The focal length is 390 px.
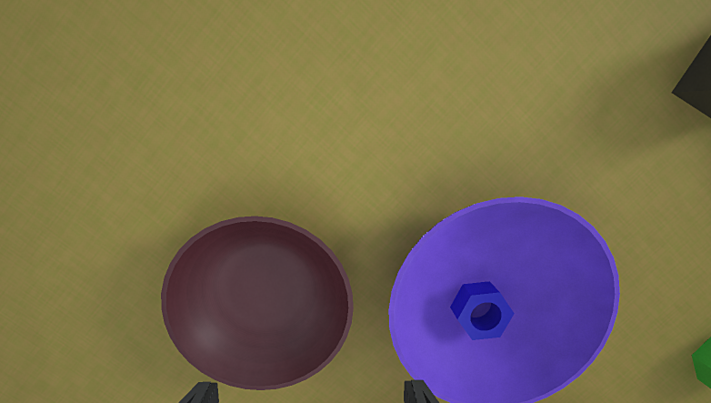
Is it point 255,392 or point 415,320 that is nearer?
point 415,320

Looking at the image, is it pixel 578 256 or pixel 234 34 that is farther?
pixel 578 256

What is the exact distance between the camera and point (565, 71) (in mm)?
238

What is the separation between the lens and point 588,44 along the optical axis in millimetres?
236

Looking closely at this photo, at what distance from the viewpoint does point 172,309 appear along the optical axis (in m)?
0.231

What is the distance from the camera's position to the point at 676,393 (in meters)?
0.295

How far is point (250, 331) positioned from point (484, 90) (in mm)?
217

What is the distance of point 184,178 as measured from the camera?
9.45 inches

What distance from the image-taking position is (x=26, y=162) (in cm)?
23.3

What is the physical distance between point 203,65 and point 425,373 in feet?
0.763

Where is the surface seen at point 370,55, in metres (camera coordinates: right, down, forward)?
(0.009, -0.087, 0.230)

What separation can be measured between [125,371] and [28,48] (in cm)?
21.4

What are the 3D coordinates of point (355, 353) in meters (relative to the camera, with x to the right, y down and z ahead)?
(0.000, 0.108, 0.273)

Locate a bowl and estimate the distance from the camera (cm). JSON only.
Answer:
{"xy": [256, 303], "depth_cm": 25.7}

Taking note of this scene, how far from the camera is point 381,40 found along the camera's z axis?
0.229 meters

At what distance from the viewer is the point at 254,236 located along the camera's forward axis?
241 millimetres

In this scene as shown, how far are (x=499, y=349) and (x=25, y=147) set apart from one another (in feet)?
1.086

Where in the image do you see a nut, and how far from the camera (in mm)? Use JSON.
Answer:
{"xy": [485, 322], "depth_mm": 260}
